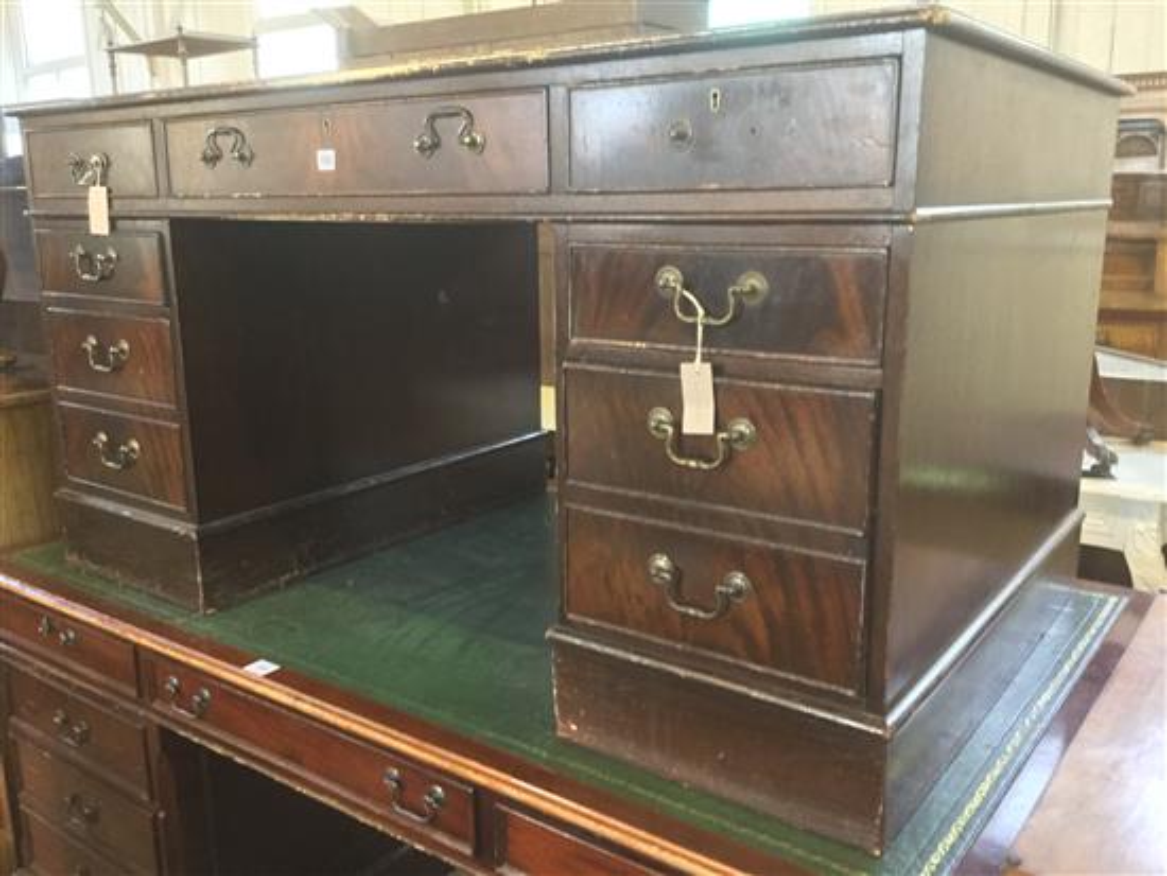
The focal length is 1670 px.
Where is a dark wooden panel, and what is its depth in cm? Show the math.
Position in the image: (983, 418)
Endpoints: (894, 698), (1030, 219)
Size in the image = √((1030 − 894)² + (698 − 219)²) = 498 px
Physical size ≈ 42.2 cm
Distance from the camera = focal length × physical size ÷ size in the image = 1670 × 42.2 ÷ 498 = 141.5 cm
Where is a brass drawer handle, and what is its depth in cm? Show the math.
Position in the image: (724, 440)
Endpoints: (650, 433), (752, 446)
Size in the image = √((752 − 650)² + (446 − 433)²) = 103 px
Physical size ≈ 8.1 cm
Distance from the camera = focal length × physical size ÷ size in the image = 1670 × 8.1 ÷ 103 = 131.3 cm
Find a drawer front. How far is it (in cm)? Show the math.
Position in the image: (366, 147)
Endpoints: (170, 160), (544, 138)
Size in the image = √((544 − 170)² + (160 − 138)²) = 375 px
Physical size ≈ 33.7 cm
Distance from the camera = focal length × physical size ÷ size in the image = 1670 × 33.7 ÷ 375 = 150.1 cm
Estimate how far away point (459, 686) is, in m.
1.614
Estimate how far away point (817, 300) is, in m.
1.259
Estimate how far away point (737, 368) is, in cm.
130.4
